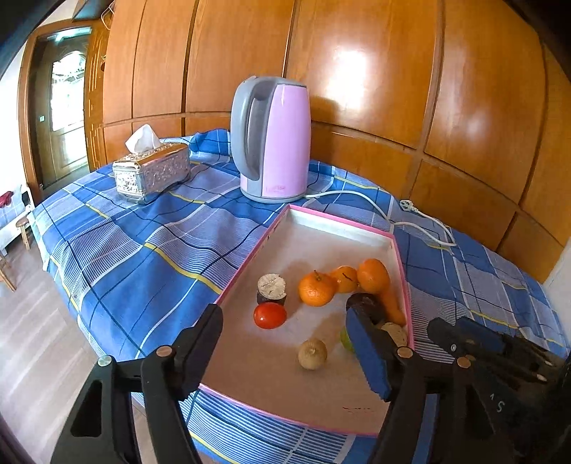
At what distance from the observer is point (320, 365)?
166 millimetres

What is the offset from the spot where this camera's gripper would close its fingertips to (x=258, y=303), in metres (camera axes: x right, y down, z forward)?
(-0.026, 0.022, 0.095)

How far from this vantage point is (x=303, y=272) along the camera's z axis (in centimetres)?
27.7

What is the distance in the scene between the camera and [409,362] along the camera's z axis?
66 millimetres

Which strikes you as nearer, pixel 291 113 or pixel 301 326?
pixel 301 326

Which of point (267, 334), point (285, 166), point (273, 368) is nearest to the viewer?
point (273, 368)

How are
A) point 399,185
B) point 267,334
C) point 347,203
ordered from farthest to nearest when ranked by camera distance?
point 399,185
point 347,203
point 267,334

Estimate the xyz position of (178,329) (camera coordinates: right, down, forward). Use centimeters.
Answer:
(-10.2, 7.9, 18.7)

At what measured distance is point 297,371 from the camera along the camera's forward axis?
0.172 m

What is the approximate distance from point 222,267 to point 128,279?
0.422 feet

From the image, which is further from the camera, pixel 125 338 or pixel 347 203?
pixel 347 203

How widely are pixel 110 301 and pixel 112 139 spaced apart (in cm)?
116.8

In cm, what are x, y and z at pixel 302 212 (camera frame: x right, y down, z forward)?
(3.1, -5.9, 36.1)

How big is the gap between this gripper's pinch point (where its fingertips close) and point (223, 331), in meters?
0.095

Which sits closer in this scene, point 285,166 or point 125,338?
point 125,338

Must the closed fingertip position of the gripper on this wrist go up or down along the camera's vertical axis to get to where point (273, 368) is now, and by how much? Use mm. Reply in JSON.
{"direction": "down", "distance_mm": 70}

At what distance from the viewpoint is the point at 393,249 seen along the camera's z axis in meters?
0.310

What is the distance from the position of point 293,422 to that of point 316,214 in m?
0.301

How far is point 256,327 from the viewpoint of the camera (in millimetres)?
204

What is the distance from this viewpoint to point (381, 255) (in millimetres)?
325

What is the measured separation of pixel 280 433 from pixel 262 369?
2.42 inches

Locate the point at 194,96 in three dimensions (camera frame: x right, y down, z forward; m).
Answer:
(-0.303, -0.519, 0.573)

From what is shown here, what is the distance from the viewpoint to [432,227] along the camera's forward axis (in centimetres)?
43.3

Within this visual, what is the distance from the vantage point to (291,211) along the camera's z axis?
0.364 meters

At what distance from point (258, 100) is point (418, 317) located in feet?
1.346

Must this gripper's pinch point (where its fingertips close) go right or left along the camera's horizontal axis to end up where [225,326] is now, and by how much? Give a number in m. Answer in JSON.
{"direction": "left", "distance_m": 0.055}

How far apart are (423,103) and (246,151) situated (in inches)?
17.85
